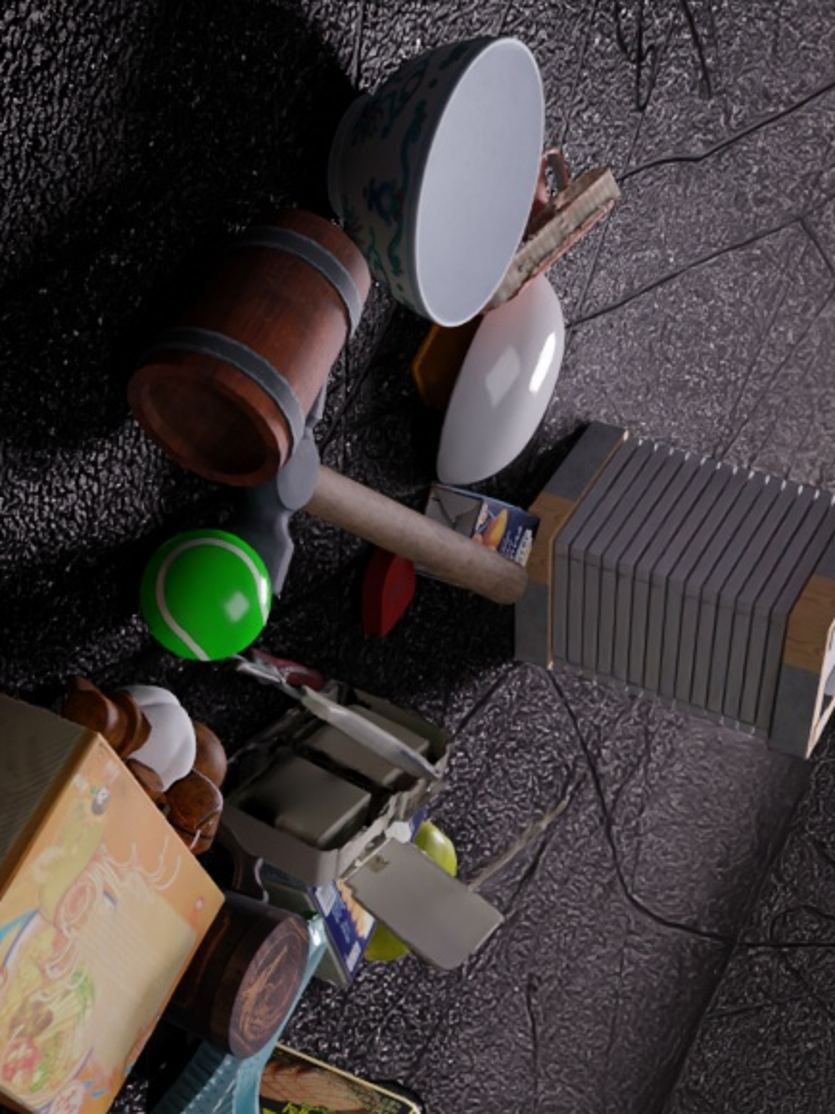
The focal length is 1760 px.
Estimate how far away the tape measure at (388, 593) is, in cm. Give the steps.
Edges: (396, 554), (375, 637)
Physical size ≈ 5.4 cm
Size in pixels = √((396 - 375)² + (637 - 554)²) = 86 px
Distance = focal length · physical size / size in pixels = 1760 · 5.4 / 86 = 110.5 cm
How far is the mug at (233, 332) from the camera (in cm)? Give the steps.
Edges: (337, 226), (177, 464)
Physical size ≈ 13.7 cm
Size in pixels = √((337 - 177)² + (464 - 226)²) = 287 px
Distance = focal length · physical size / size in pixels = 1760 · 13.7 / 287 = 84.0 cm
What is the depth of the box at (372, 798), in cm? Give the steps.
Edges: (339, 684), (339, 985)
Physical size ≈ 17.8 cm
Size in pixels = 985 - 684 = 301 px
Distance = focal length · physical size / size in pixels = 1760 · 17.8 / 301 = 104.1 cm
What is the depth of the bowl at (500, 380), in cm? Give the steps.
Edges: (543, 275), (459, 486)
Physical size ≈ 14.7 cm
Size in pixels = √((543 - 459)² + (486 - 275)²) = 227 px
Distance = focal length · physical size / size in pixels = 1760 · 14.7 / 227 = 114.0 cm
